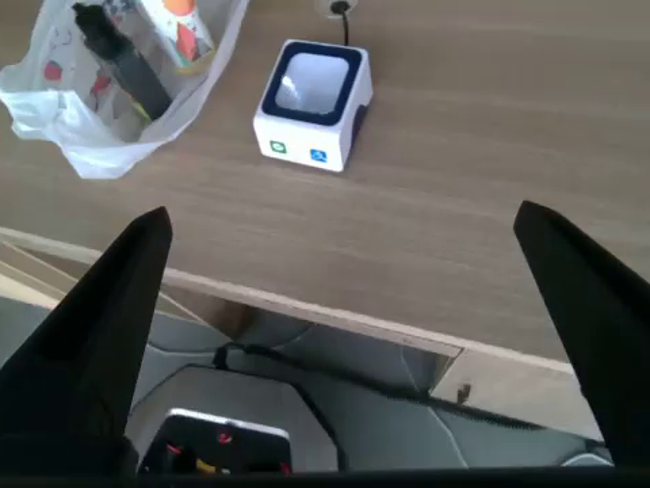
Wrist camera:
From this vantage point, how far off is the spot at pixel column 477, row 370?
57.1 centimeters.
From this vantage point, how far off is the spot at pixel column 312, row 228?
44.8 centimeters.
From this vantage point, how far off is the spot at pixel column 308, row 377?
108.5 centimeters.
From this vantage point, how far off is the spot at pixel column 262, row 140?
46.2 centimeters.
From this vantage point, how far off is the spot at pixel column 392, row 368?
104.2 centimeters.
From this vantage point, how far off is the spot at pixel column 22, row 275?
87.8 centimeters.
